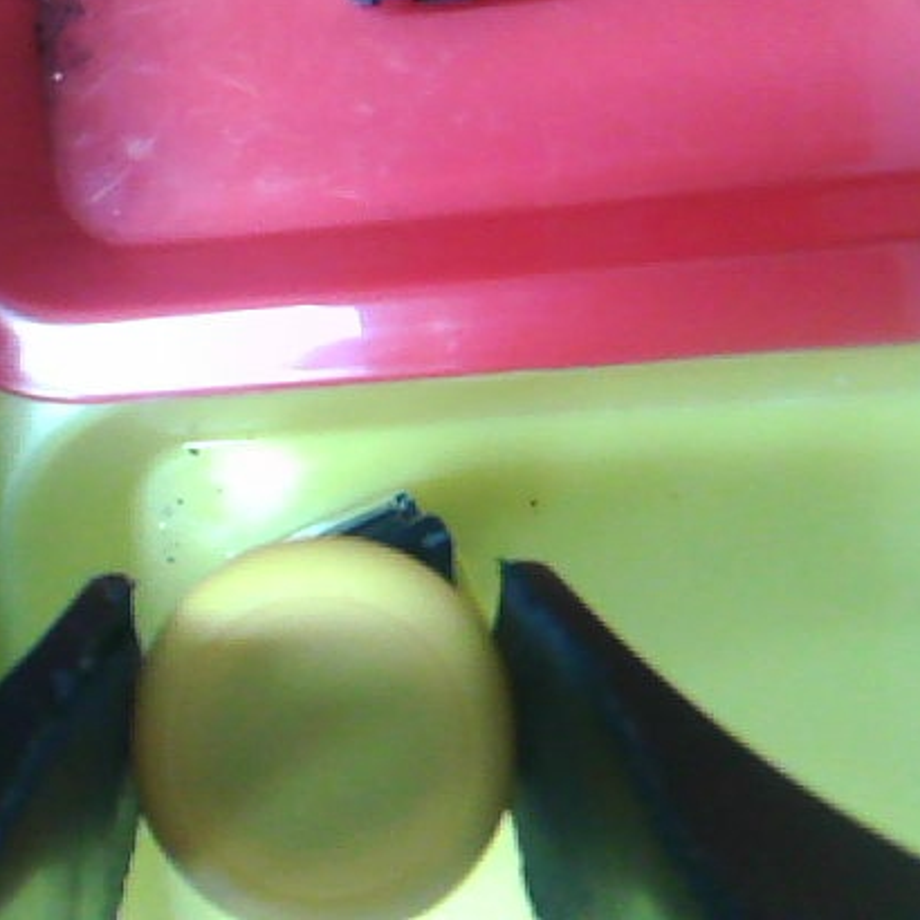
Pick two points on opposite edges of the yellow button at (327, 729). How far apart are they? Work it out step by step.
Real span ≈ 3.5 cm
Edges: (138, 729), (510, 729)
Apparent span = 510 − 138 = 372 px
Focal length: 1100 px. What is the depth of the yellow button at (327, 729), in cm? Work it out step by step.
Distance from the camera = focal length × real span / apparent span = 1100 × 3.5 / 372 = 10.3 cm
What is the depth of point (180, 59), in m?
0.185
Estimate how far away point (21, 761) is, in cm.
7.9
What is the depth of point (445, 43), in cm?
17.9
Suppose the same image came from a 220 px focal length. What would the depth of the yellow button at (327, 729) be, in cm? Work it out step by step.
Distance from the camera = focal length × real span / apparent span = 220 × 3.5 / 372 = 2.1 cm
